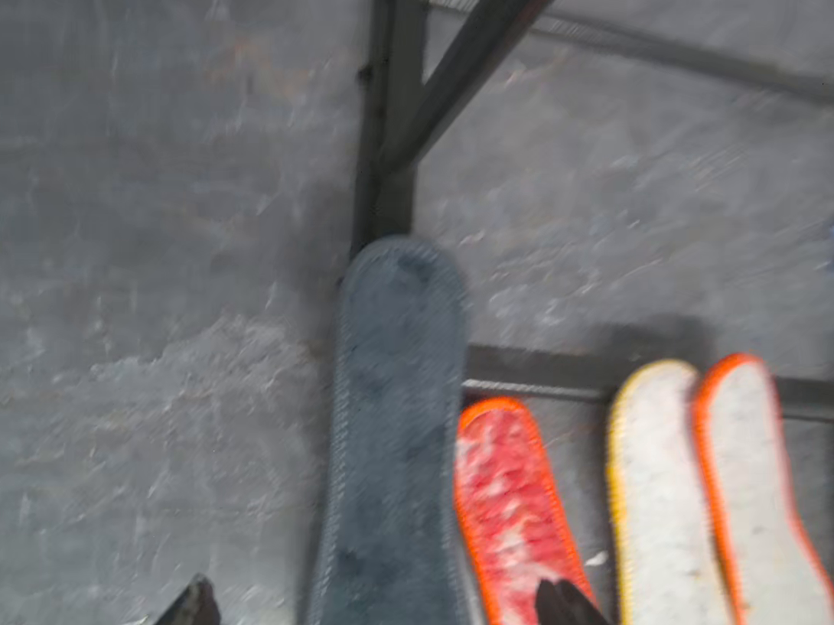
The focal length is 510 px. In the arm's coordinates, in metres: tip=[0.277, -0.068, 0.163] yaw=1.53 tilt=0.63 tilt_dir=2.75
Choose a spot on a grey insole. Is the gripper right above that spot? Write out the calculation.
Grey insole: pixel (391, 485)
Spot straight below the gripper: (297, 468)
Error right in the picture ~ 0.037 m
Error up in the picture ~ -0.003 m
Picture right, in the arm's axes = (cos(yaw), sin(yaw)) = (cos(1.53), sin(1.53)) = (0.041, 0.999)
Picture up, in the arm's axes = (-sin(yaw), cos(yaw)) = (-0.999, 0.041)
Move = error right * picture right + error up * picture up = 0.037 * (0.041, 0.999) + (-0.003) * (-0.999, 0.041) = (0.005, 0.037) m
Goal = tip + move = (0.277, -0.068) + (0.005, 0.037) = (0.282, -0.031) m
Length of the move = sqrt(0.005**2 + 0.037**2) = 0.037 m
Lined up (within 0.02 m)? 0.037 >= 0.02, so no
